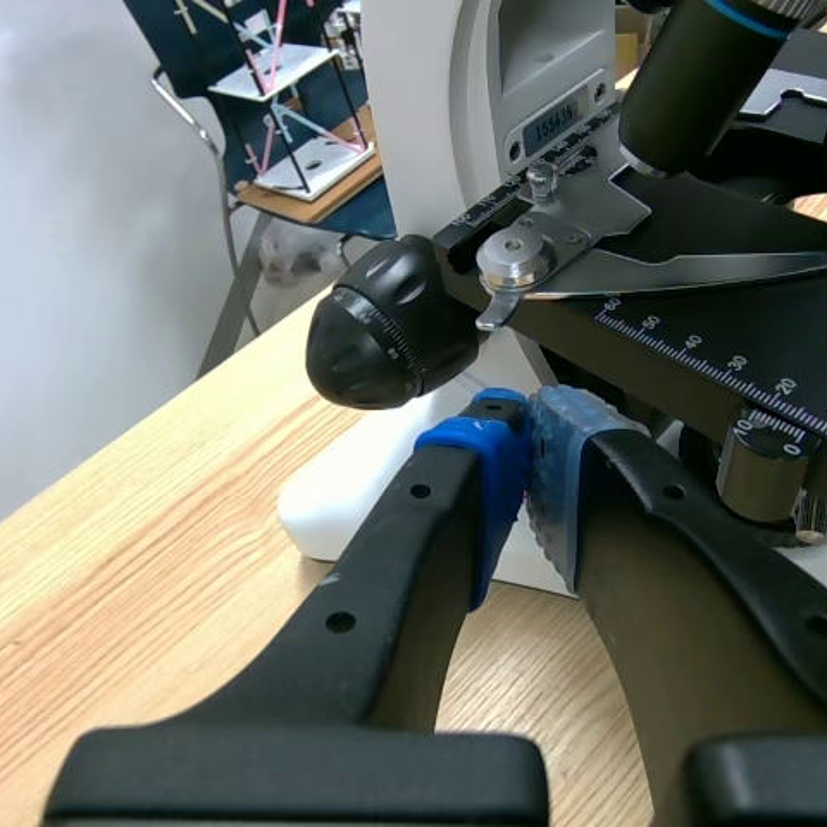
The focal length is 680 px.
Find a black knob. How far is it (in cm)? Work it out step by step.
Position in the image: (391, 336)
Opposite edges: (346, 272), (420, 393)
Span in pixels = √((420 − 346)² + (393 − 272)²) = 142 px
True span ≈ 4.7 cm
Depth = focal length × true span / span in pixels = 680 × 4.7 / 142 = 22.5 cm
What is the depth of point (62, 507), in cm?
39.1
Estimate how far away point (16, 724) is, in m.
0.312
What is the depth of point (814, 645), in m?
0.065
